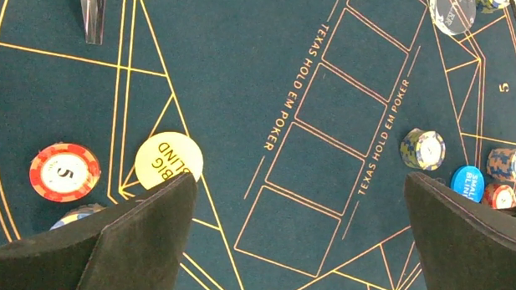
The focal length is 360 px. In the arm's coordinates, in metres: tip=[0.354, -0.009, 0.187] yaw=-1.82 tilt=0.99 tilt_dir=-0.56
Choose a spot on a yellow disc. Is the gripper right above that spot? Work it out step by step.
Yellow disc: at (168, 156)
Where the gripper would land: (220, 160)
Gap right in the picture ≈ -0.041 m
Gap up in the picture ≈ 0.004 m
Picture right, in the arm's axes = (cos(yaw), sin(yaw)) = (cos(-1.82), sin(-1.82)) = (-0.247, -0.969)
Picture up, in the arm's axes = (-sin(yaw), cos(yaw)) = (0.969, -0.247)
Move = gap right × picture right + gap up × picture up = -0.041 × (-0.247, -0.969) + 0.004 × (0.969, -0.247) = (0.014, 0.039) m
Target = tip + move = (0.354, -0.009) + (0.014, 0.039) = (0.368, 0.030) m
Distance to move = √(0.014² + 0.039²) = 0.041 m
Lined up (within 0.02 m)? 0.041 ≥ 0.02, so no
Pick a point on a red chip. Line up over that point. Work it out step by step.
Red chip: at (64, 169)
Where the gripper would land: (220, 160)
Gap right in the picture ≈ -0.108 m
Gap up in the picture ≈ -0.004 m
Picture right, in the arm's axes = (cos(yaw), sin(yaw)) = (cos(-1.82), sin(-1.82)) = (-0.247, -0.969)
Picture up, in the arm's axes = (-sin(yaw), cos(yaw)) = (0.969, -0.247)
Move = gap right × picture right + gap up × picture up = -0.108 × (-0.247, -0.969) + (-0.004) × (0.969, -0.247) = (0.023, 0.106) m
Target = tip + move = (0.354, -0.009) + (0.023, 0.106) = (0.377, 0.097) m
Distance to move = √(0.023² + 0.106²) = 0.108 m
Already lined up (within 0.02 m)? 0.108 ≥ 0.02, so no
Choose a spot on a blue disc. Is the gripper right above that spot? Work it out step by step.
Blue disc: at (468, 180)
Where the gripper would land: (220, 160)
Gap right in the picture ≈ 0.286 m
Gap up in the picture ≈ -0.027 m
Picture right, in the arm's axes = (cos(yaw), sin(yaw)) = (cos(-1.82), sin(-1.82)) = (-0.247, -0.969)
Picture up, in the arm's axes = (-sin(yaw), cos(yaw)) = (0.969, -0.247)
Move = gap right × picture right + gap up × picture up = 0.286 × (-0.247, -0.969) + (-0.027) × (0.969, -0.247) = (-0.097, -0.270) m
Target = tip + move = (0.354, -0.009) + (-0.097, -0.270) = (0.257, -0.279) m
Distance to move = √((-0.097)² + (-0.270)²) = 0.287 m
Lined up (within 0.02 m)? 0.287 ≥ 0.02, so no
